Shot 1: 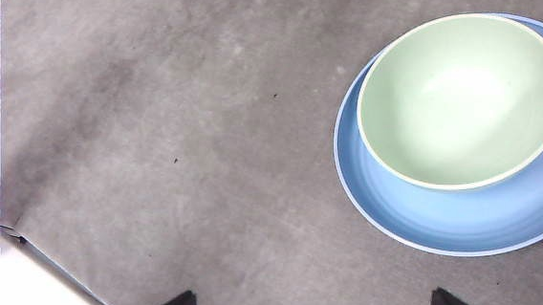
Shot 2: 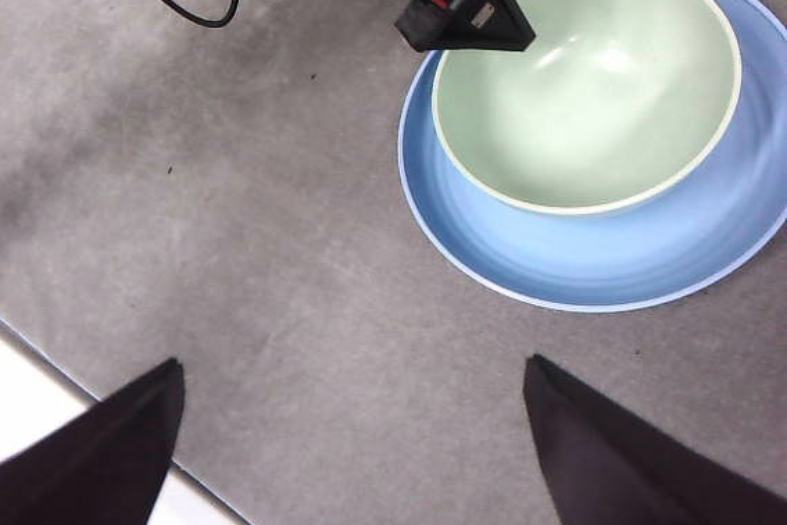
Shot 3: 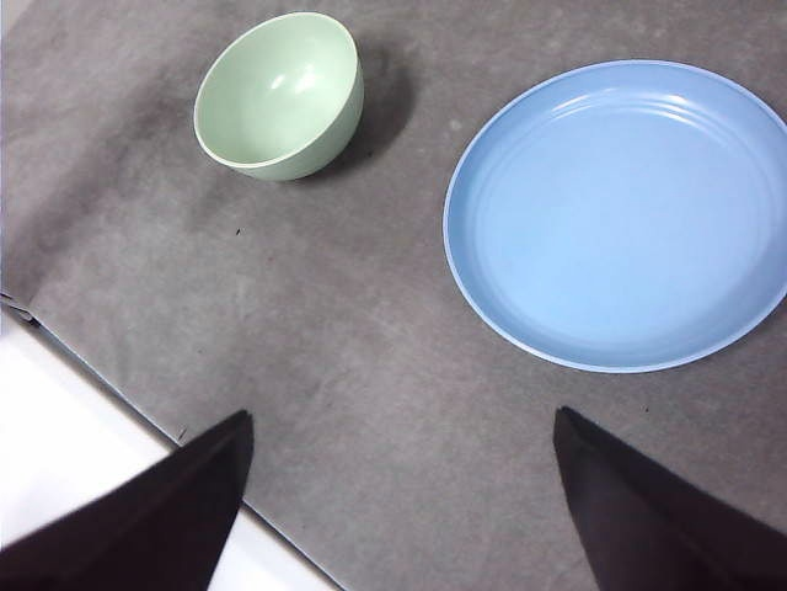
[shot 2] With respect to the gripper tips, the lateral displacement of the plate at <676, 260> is 156 millimeters right.
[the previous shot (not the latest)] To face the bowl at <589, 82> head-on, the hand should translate 133 millimeters right and 20 millimeters up.
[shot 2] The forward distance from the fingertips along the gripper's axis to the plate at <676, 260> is 175 millimeters.
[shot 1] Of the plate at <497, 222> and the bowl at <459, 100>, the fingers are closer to the plate.
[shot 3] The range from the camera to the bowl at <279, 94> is 465 millimeters.
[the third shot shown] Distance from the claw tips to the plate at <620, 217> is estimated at 270 millimeters.
